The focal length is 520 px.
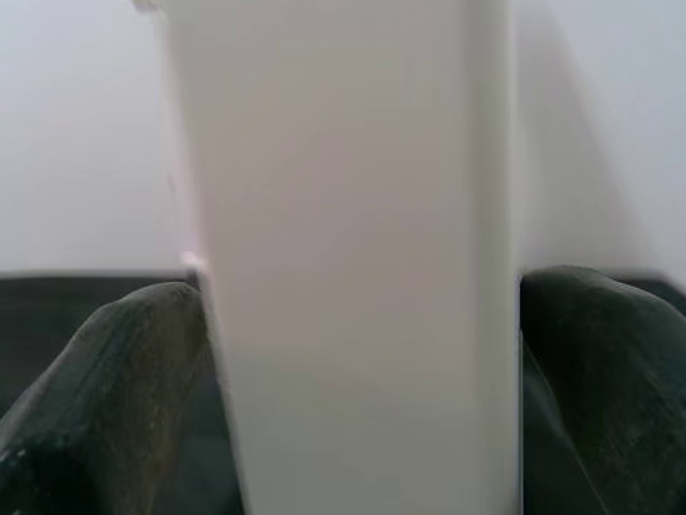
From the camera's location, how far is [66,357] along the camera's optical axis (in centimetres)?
6.6

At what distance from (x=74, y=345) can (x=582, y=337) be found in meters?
0.070

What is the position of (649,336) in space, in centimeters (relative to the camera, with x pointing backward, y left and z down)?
(-6.7, -3.8, 1.0)

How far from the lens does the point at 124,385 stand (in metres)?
0.064

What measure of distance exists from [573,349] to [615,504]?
0.80 inches

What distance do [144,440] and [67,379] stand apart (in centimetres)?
1.5

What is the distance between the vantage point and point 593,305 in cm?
7.6

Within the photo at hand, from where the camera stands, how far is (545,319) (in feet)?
0.282

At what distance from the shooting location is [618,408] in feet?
0.228

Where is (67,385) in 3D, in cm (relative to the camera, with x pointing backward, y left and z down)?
(-6.0, 3.2, 1.5)

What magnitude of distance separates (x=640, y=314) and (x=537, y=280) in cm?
2.0

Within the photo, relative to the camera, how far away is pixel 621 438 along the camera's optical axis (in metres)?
0.069

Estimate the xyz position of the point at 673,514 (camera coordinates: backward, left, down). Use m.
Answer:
(-0.061, -0.037, 0.029)

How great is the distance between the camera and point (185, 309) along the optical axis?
0.084m

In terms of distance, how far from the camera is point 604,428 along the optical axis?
72 millimetres

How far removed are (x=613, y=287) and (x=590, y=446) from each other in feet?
0.075

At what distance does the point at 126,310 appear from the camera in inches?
2.91
